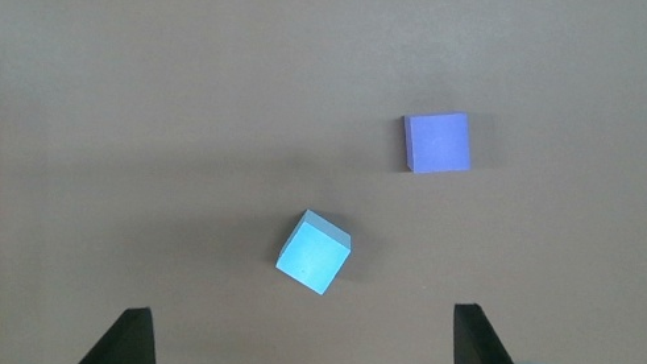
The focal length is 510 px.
Would the hand remain short of the loose light blue cube at (311, 255) following a 150 millimeters forward move along its axis? (yes/no) -> Yes.
